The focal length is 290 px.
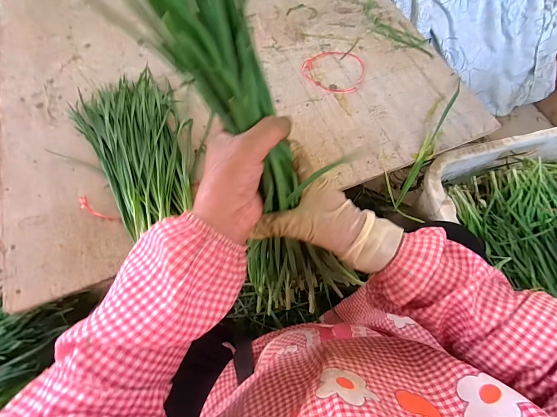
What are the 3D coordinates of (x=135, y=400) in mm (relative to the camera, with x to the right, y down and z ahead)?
(-98, 132, 200)

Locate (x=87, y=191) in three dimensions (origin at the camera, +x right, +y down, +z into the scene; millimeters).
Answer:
(-340, -29, 516)

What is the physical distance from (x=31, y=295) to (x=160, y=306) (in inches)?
15.62

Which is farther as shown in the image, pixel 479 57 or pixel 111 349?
pixel 479 57

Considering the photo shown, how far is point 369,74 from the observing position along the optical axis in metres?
0.614

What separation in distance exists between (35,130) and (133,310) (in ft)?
1.918

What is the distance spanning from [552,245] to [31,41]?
1.183 metres

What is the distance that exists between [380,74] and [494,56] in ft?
1.708

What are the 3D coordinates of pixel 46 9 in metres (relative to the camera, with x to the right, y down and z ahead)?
(-0.573, -0.494, 0.719)

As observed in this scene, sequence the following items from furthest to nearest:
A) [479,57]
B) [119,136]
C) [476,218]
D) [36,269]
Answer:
[479,57]
[476,218]
[119,136]
[36,269]

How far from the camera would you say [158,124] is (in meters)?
0.544

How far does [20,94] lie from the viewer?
2.018 ft

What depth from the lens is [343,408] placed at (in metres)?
0.192

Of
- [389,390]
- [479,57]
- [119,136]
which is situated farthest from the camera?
[479,57]

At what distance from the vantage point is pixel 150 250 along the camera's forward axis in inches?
8.75

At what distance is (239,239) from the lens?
0.798 ft

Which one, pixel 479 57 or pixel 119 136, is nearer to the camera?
pixel 119 136

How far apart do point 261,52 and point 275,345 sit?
1.954 feet

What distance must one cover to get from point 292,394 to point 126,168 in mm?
430

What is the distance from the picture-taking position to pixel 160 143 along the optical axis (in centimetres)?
52.0

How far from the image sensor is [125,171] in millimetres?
495

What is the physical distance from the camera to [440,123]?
0.540 metres
